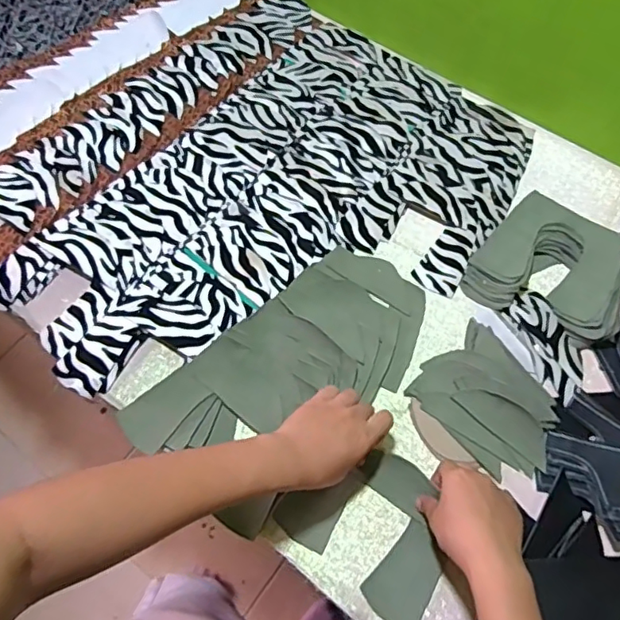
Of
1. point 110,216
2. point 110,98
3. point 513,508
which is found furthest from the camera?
point 110,98

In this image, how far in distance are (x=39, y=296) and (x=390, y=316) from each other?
0.39 metres

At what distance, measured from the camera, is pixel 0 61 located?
31.38 inches

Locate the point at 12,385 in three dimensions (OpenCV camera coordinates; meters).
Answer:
(-0.699, 0.171, 1.398)

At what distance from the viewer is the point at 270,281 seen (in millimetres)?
640

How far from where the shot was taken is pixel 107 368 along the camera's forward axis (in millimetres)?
605

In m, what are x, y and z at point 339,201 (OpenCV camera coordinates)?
(0.036, -0.134, 0.682)

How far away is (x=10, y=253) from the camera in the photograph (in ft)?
2.18

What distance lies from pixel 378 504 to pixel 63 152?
0.57 m

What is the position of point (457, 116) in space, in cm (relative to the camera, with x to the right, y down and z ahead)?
(20.1, -26.4, 73.6)

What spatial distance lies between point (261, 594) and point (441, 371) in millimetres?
834

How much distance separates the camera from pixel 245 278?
640 mm

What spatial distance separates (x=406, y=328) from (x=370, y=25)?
476 millimetres

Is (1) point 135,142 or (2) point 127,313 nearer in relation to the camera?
(2) point 127,313

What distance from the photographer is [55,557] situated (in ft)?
1.14

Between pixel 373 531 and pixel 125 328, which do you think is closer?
pixel 373 531

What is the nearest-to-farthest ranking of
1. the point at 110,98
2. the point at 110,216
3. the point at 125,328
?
the point at 125,328
the point at 110,216
the point at 110,98

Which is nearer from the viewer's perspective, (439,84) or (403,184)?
(403,184)

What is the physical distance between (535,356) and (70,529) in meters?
0.46

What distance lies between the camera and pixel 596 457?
0.55m

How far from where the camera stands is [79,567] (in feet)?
1.20

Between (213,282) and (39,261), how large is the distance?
20.0cm

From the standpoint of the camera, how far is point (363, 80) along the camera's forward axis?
76.8 centimetres
